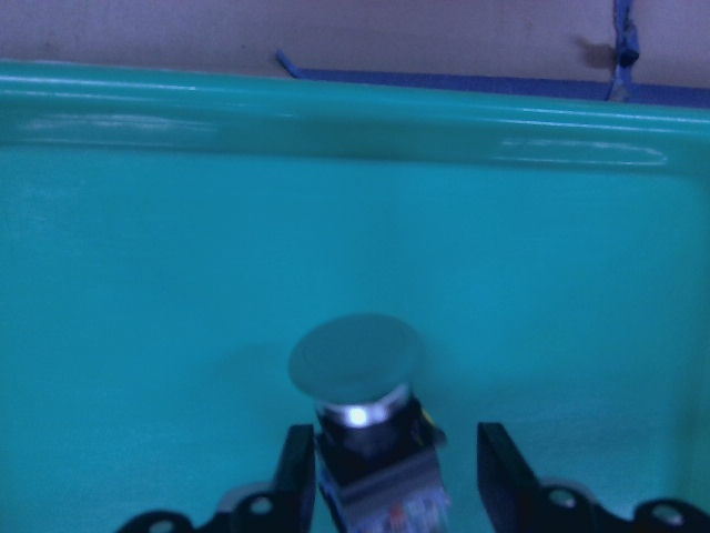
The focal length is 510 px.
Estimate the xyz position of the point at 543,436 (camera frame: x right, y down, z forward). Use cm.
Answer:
(7.8, 7.5, 22.0)

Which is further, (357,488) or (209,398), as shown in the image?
(209,398)

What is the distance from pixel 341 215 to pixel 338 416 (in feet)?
0.237

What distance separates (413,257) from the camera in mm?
197

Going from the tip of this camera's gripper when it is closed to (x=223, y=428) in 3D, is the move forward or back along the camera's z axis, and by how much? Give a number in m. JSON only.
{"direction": "forward", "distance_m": 0.033}

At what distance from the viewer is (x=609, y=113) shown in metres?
0.183

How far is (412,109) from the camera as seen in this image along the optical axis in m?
0.172

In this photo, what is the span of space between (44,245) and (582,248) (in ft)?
0.660

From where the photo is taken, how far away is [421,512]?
0.158m

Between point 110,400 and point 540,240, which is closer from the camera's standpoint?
point 110,400

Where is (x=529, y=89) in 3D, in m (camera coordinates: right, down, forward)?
(0.065, -0.068, 0.199)

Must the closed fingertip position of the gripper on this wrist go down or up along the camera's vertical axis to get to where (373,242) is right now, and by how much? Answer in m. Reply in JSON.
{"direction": "up", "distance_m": 0.068}

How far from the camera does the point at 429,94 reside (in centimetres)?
17.4

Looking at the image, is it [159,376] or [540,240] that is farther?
[540,240]

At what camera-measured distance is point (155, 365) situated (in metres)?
0.185

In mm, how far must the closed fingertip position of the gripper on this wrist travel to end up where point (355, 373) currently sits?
28

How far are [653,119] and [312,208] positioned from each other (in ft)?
0.425

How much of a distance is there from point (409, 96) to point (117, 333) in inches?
5.15

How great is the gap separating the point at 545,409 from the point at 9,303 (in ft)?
0.683

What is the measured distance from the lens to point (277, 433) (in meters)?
0.197

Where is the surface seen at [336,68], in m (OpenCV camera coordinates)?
(-0.009, -0.071, 0.186)

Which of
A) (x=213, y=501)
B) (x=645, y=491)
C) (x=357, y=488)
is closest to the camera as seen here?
(x=357, y=488)

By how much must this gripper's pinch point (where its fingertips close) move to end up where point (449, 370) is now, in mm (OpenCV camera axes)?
(25, -17, 48)

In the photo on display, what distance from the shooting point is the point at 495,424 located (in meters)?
0.151

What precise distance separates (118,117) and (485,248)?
138 mm

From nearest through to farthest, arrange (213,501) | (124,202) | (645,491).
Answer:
1. (124,202)
2. (213,501)
3. (645,491)

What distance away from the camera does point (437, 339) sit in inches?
8.04
